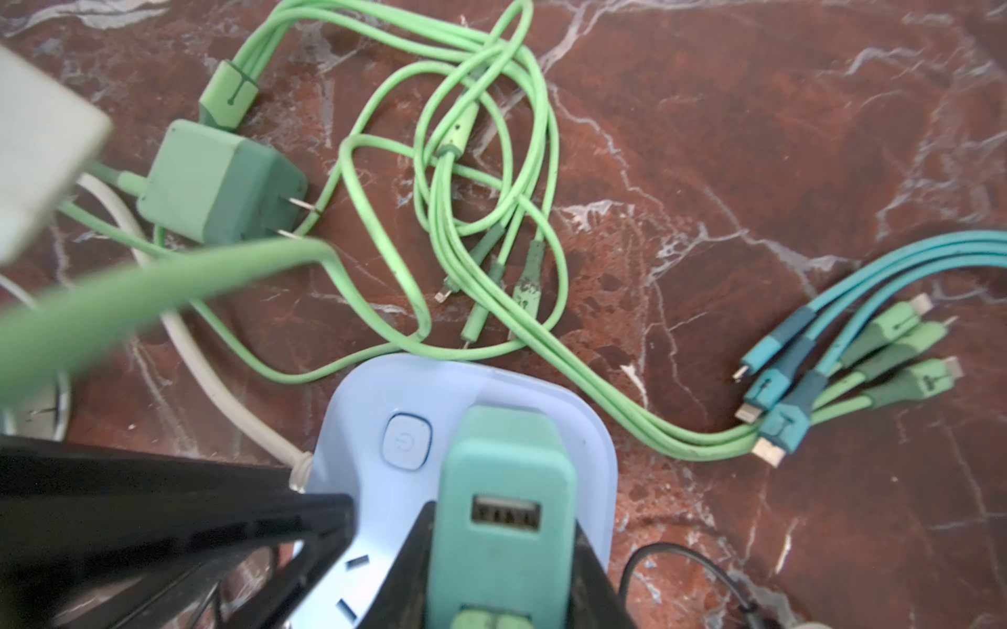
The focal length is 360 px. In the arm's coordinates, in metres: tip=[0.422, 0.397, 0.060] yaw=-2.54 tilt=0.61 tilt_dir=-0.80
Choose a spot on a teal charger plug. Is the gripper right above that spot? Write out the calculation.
Teal charger plug: at (505, 522)
Going straight down, the gripper lands at: (486, 519)
Offset right in the picture ≈ 0.007 m
Offset up in the picture ≈ 0.011 m
Picture right, in the arm's axes = (cos(yaw), sin(yaw)) = (cos(-2.54), sin(-2.54)) = (-0.824, -0.566)
Picture up, in the arm's axes = (-sin(yaw), cos(yaw)) = (0.566, -0.824)
Move = offset right × picture right + offset up × picture up = 0.007 × (-0.824, -0.566) + 0.011 × (0.566, -0.824) = (0.000, -0.013) m
New position = tip + move = (0.422, 0.397) + (0.000, -0.013) = (0.422, 0.384) m
Distance to move = √(0.000² + (-0.013)²) = 0.013 m
Lined up (within 0.02 m)? 0.013 < 0.02, so yes
